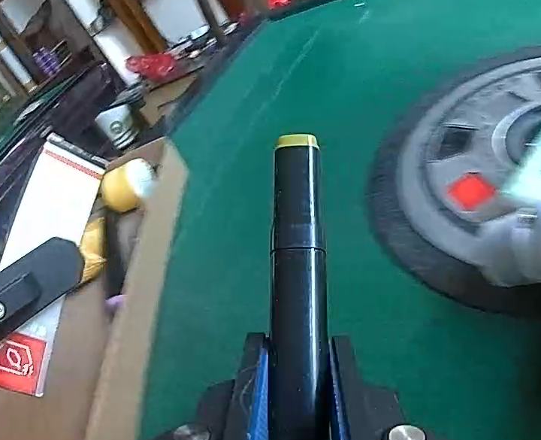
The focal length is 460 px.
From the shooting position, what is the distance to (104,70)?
71.25 inches

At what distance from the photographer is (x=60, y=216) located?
15.8cm

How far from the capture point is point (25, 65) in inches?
118.75

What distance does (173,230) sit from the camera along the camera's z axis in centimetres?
36.2

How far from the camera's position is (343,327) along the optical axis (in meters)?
0.216

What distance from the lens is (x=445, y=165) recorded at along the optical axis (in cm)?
25.6

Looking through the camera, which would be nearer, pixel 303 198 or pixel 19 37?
pixel 303 198

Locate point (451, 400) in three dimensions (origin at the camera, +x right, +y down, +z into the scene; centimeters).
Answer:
(7.0, 7.1, 16.2)

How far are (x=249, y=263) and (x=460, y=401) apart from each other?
0.161m

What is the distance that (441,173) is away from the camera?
10.01 inches

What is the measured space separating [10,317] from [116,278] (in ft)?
0.641

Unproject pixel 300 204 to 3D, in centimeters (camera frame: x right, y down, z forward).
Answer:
(0.8, -0.4, 12.6)

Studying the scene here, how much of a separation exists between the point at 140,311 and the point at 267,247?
0.090 m

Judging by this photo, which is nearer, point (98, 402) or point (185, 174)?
point (98, 402)

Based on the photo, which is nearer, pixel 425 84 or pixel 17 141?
pixel 425 84

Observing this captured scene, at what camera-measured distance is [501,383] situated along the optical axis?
0.155 meters

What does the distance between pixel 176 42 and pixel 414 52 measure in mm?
2786

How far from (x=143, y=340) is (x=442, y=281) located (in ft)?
0.586

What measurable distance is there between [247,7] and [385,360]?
1.083 m

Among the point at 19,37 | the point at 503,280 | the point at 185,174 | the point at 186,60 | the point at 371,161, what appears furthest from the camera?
the point at 19,37

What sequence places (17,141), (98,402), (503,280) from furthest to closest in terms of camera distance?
(17,141)
(98,402)
(503,280)

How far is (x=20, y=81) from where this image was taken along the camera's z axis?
2999mm

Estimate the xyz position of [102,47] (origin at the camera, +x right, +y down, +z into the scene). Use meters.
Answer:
(-1.161, -1.180, 2.879)
